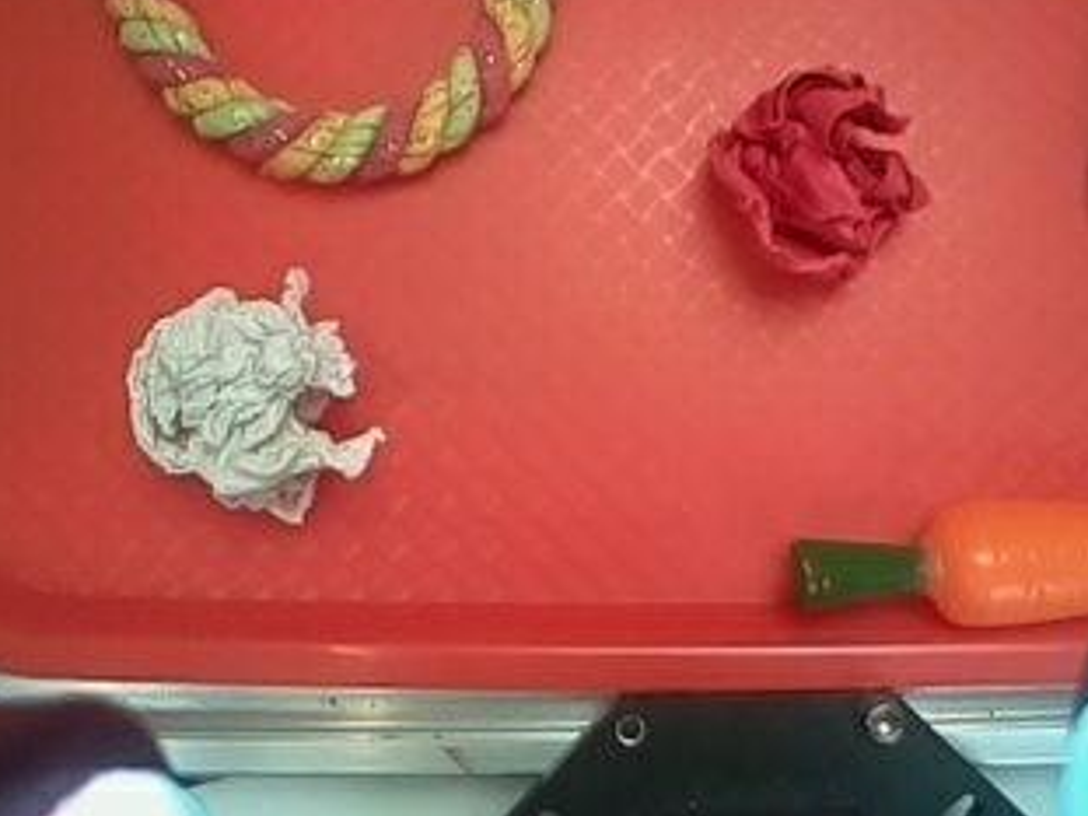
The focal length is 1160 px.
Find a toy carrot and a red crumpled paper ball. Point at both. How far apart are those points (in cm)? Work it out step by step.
Toy carrot: pixel (1061, 562), depth ≈ 26.5 cm
Red crumpled paper ball: pixel (816, 173), depth ≈ 25.7 cm
Gap across the image ≈ 10.6 cm
Depth gap = 26.5 - 25.7 = 0.8 cm
Straight-line distance = √(gap across the image² + depth gap²) = √(10.6² + 0.8²) = 10.6 cm
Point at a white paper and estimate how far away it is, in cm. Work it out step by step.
Pixel: (246, 397)
Edge pixels: (153, 465), (347, 354)
Size in pixels = √((347 - 153)² + (465 - 354)²) = 224 px
True size ≈ 5.1 cm
Depth = focal length × true size / size in pixels = 1160 × 5.1 / 224 = 26.4 cm
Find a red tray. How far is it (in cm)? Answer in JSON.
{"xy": [645, 621], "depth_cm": 27.7}
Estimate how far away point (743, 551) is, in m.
0.28
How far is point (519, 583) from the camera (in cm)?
28.5
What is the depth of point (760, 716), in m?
0.27
